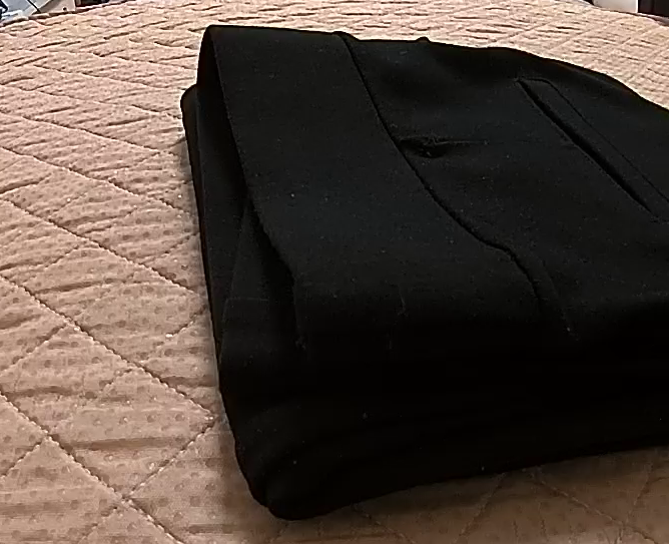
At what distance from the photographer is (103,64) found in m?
0.35

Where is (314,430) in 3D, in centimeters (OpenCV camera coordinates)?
(-0.4, 3.1, 12.0)

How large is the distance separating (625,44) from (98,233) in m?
0.43

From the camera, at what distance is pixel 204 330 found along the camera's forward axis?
0.519 feet

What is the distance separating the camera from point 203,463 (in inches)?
4.93

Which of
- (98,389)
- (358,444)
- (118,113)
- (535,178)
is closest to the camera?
(358,444)

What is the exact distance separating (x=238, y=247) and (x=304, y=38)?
4.25 inches

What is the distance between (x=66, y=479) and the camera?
121mm

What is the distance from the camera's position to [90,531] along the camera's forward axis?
11.1 cm

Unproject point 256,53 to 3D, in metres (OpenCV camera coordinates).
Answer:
(-0.027, -0.082, 0.218)

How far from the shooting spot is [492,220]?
165 millimetres

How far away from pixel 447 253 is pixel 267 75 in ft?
0.35

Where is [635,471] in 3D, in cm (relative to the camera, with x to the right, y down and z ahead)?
(7.0, 4.2, 12.4)

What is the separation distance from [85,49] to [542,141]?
0.32 metres

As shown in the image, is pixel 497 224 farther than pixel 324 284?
Yes

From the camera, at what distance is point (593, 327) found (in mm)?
129

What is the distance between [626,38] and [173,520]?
505mm

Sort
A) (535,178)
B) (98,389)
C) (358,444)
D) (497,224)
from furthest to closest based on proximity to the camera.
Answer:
1. (535,178)
2. (497,224)
3. (98,389)
4. (358,444)

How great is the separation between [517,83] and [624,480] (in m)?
0.17

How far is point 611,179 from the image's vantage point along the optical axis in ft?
0.62

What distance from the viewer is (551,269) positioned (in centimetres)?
14.4

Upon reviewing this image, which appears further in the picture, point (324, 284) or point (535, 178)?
point (535, 178)
